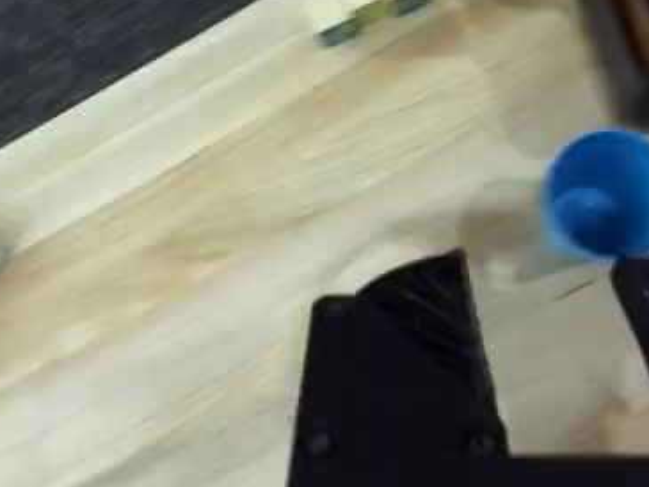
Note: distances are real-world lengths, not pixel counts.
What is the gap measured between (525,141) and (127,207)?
31.1 centimetres

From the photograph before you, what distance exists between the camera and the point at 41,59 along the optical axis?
0.484 m

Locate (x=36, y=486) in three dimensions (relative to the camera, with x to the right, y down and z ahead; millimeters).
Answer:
(-214, 181, 515)

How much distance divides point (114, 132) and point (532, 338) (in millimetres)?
362

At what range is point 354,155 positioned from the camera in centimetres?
49.0

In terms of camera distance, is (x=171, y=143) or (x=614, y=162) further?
(x=171, y=143)

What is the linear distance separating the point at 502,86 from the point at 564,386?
0.728 feet

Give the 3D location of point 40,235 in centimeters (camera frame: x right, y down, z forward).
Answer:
(-22.4, -0.7, 54.1)

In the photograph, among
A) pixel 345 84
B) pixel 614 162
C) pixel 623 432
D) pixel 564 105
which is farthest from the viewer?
pixel 345 84

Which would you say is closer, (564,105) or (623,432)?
(623,432)

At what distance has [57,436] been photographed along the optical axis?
51.6 centimetres

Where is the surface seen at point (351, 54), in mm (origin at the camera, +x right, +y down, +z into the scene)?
(21, -147, 501)

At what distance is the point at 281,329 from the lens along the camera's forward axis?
48.6cm

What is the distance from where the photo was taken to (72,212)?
1.763 feet

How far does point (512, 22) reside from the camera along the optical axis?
0.474 metres

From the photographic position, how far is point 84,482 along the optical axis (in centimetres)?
50.6

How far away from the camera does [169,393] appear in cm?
49.9

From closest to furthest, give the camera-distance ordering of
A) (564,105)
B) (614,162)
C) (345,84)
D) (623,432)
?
(614,162) < (623,432) < (564,105) < (345,84)

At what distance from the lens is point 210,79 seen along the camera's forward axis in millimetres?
525

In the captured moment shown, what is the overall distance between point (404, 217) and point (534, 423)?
0.171 m

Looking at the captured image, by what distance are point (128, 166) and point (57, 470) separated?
236 millimetres

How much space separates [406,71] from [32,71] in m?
0.273

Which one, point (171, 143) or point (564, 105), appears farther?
point (171, 143)
